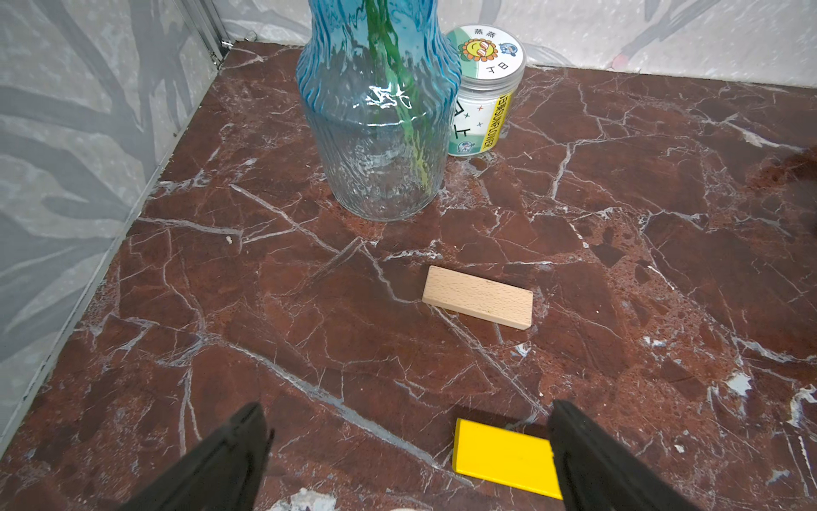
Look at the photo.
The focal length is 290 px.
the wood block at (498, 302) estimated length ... 8.9 cm
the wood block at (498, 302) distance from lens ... 23.8 cm
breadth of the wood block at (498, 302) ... 3.2 cm
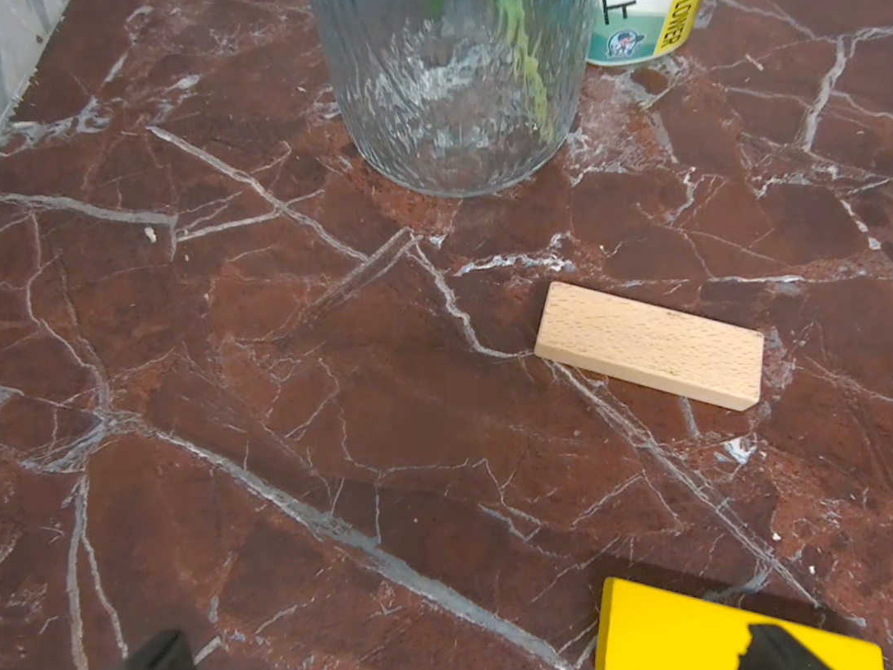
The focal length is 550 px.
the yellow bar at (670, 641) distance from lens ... 18.6 cm
